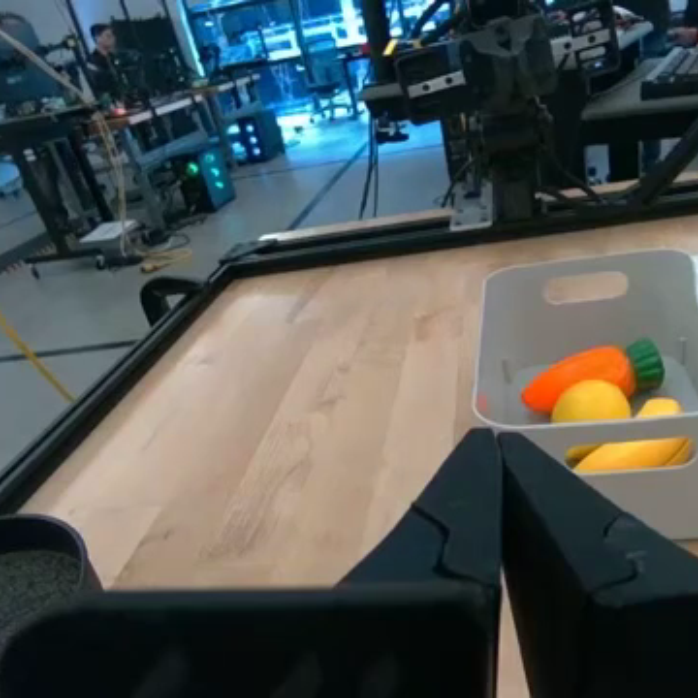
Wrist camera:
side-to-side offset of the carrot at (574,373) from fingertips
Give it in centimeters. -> 7.0 cm right
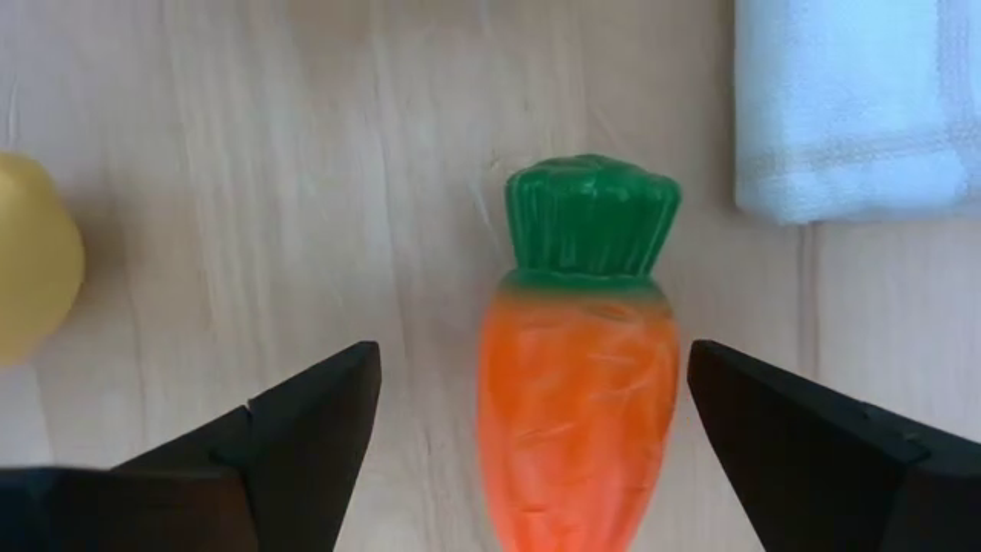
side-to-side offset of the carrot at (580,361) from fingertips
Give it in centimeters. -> 0.4 cm right
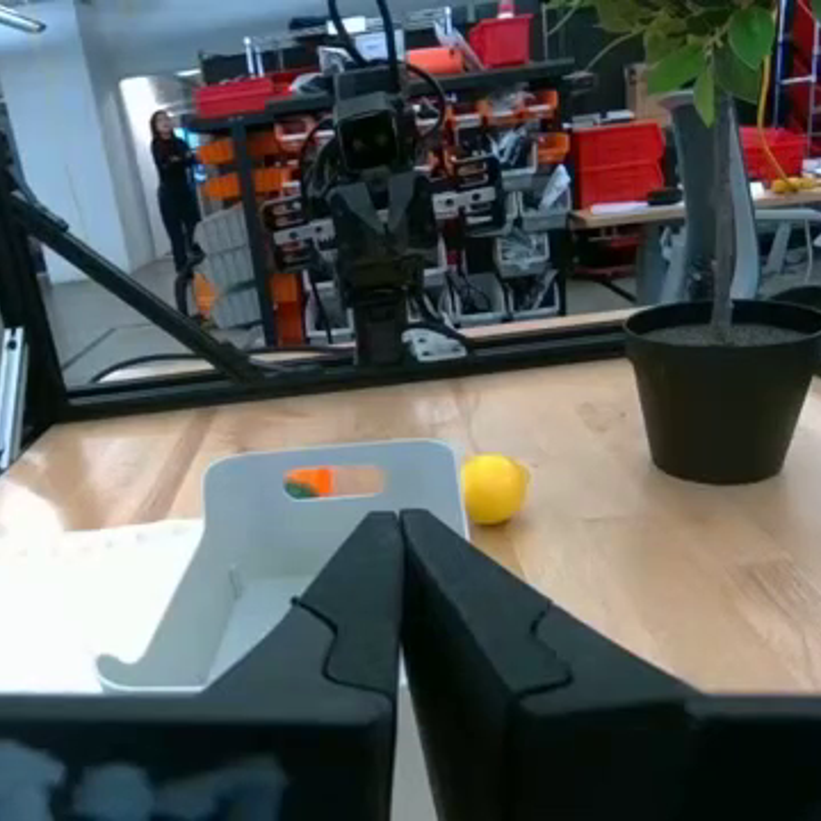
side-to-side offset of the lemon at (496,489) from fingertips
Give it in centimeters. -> 9.4 cm right
